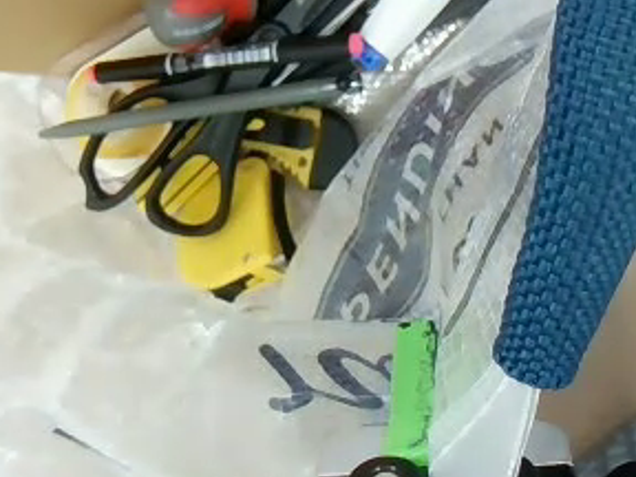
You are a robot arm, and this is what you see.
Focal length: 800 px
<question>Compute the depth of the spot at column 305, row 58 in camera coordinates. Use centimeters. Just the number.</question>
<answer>31.0</answer>
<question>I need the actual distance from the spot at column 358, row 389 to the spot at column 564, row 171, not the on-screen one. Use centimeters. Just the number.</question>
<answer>8.9</answer>
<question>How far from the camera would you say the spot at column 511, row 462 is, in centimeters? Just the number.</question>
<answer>10.1</answer>
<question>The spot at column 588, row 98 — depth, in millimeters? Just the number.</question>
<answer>96</answer>
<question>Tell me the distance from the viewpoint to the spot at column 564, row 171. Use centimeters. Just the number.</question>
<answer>9.9</answer>
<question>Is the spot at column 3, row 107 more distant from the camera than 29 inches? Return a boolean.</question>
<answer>False</answer>
